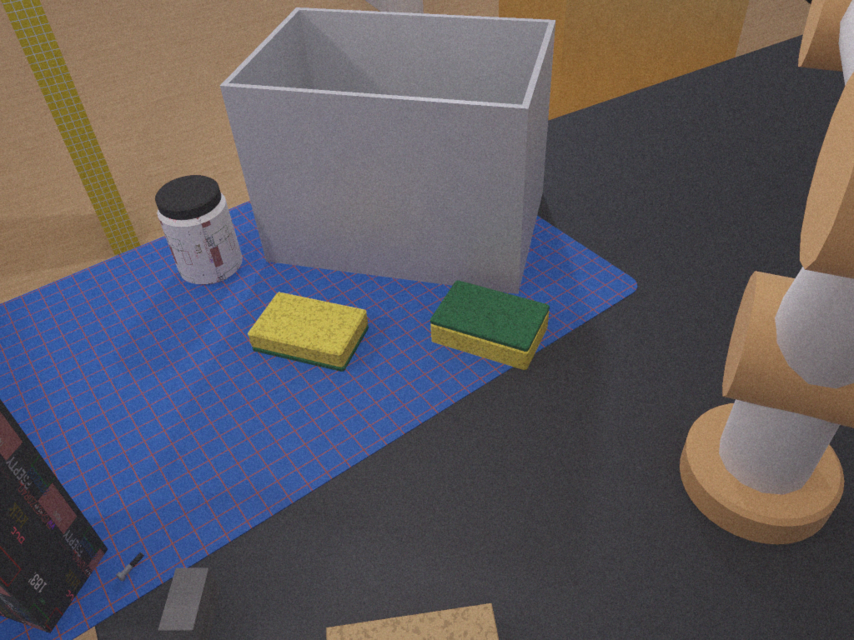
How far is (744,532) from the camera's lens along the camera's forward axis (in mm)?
558

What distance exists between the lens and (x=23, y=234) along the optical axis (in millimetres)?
2103

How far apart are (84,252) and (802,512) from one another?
6.468 feet

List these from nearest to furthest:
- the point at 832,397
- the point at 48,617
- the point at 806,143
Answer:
the point at 832,397, the point at 48,617, the point at 806,143

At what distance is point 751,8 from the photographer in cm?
303.2

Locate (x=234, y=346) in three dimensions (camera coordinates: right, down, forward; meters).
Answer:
(-0.201, 0.027, 0.748)

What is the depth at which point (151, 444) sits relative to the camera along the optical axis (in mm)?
661

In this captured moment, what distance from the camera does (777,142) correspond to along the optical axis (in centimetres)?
98.5

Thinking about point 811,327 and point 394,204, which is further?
point 394,204

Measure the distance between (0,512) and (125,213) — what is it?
63.90 inches

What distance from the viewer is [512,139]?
65.7 centimetres

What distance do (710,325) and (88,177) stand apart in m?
1.640

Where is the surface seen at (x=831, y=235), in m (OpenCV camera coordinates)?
(0.163, -0.034, 0.288)

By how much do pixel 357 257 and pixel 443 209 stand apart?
0.129 m

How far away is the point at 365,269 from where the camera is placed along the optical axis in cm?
81.7

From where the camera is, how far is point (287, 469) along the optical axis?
24.95 inches

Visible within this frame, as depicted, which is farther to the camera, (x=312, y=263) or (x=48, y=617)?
(x=312, y=263)
